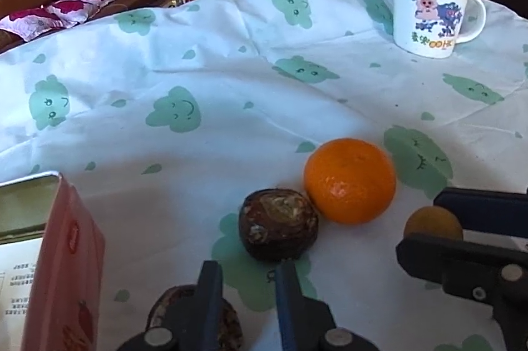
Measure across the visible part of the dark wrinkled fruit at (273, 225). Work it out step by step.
Real size ≈ 3.6 cm
Edges: (238, 225), (317, 225)
Apparent size = 317 - 238 = 79 px
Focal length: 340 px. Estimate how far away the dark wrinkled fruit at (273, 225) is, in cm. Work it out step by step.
Distance from the camera = focal length × real size / apparent size = 340 × 3.6 / 79 = 15.5 cm
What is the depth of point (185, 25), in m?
0.31
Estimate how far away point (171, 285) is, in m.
0.15
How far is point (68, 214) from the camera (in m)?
0.14
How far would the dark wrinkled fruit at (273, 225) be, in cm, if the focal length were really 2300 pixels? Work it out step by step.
Distance from the camera = focal length × real size / apparent size = 2300 × 3.6 / 79 = 104.8 cm
